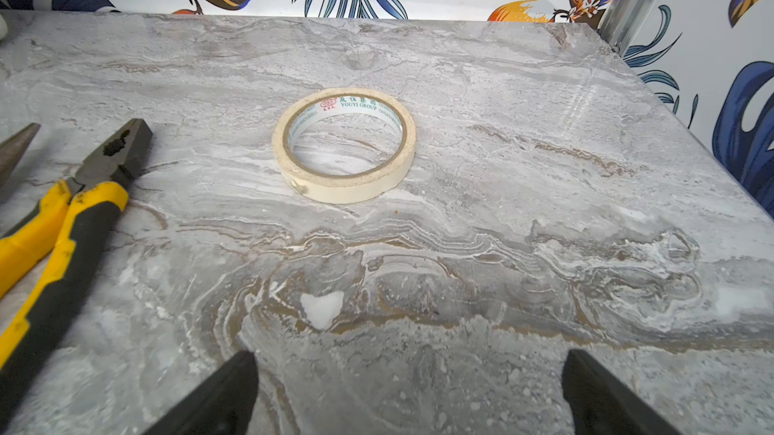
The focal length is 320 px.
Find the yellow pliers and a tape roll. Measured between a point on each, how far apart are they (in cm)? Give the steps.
Yellow pliers: pixel (68, 224), depth ≈ 16.2 cm
Tape roll: pixel (329, 189), depth ≈ 19.2 cm
Difference across the image ≈ 12.7 cm
Depth difference = 19.2 - 16.2 = 3.0 cm
Distance = sqrt(difference across the image^2 + depth difference^2) = sqrt(12.7^2 + 3.0^2) = 13.0 cm
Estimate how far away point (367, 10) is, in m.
0.386
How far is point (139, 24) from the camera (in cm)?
32.4
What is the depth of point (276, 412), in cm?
13.2
